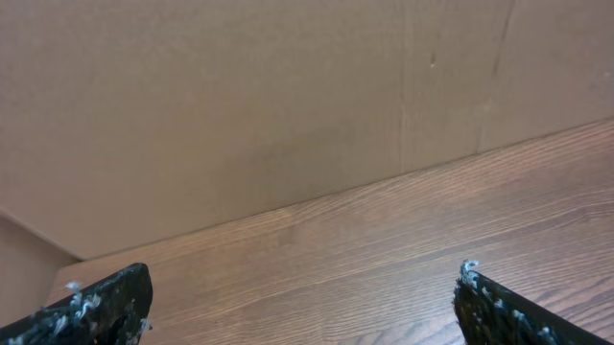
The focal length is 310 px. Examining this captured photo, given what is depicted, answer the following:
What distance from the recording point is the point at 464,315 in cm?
9.1

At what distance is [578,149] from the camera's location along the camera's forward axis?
0.548m

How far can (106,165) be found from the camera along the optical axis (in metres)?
0.480

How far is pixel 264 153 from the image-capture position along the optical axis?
509mm

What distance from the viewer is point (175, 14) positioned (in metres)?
0.343

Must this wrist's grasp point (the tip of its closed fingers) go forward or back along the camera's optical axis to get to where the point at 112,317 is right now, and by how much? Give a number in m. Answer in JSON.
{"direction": "back", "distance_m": 0.018}

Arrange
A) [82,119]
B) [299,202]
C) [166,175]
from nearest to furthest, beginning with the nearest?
1. [82,119]
2. [166,175]
3. [299,202]

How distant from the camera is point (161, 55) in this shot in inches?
14.67

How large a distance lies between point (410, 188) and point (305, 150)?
213 mm

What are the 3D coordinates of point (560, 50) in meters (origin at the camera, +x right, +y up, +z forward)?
(0.371, 0.180, 0.453)

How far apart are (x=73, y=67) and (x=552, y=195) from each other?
71.3 centimetres

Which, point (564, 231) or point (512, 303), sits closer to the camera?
point (512, 303)

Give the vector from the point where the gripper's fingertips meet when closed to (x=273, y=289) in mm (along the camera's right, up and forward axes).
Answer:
(-55, -159, 418)

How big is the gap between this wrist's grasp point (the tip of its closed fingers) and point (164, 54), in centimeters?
37.1

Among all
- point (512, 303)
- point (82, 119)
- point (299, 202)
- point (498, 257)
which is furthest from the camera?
point (299, 202)

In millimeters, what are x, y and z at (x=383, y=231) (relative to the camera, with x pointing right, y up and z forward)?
(129, -100, 536)

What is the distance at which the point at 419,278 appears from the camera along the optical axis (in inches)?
18.59

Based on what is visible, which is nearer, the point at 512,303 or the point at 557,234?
the point at 512,303

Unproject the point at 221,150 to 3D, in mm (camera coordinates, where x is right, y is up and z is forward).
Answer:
(-137, 35, 492)

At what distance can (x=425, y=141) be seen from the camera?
54.6 centimetres

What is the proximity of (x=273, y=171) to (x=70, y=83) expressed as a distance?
0.304 metres

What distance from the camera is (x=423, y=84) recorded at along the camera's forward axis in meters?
0.460

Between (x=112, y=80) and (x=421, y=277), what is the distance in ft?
1.662

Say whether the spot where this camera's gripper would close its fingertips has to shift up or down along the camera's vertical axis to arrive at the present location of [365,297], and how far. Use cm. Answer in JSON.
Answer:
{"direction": "down", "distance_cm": 15.6}

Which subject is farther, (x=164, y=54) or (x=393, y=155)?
(x=393, y=155)

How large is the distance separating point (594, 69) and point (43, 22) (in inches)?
29.56

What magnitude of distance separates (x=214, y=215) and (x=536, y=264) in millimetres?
538
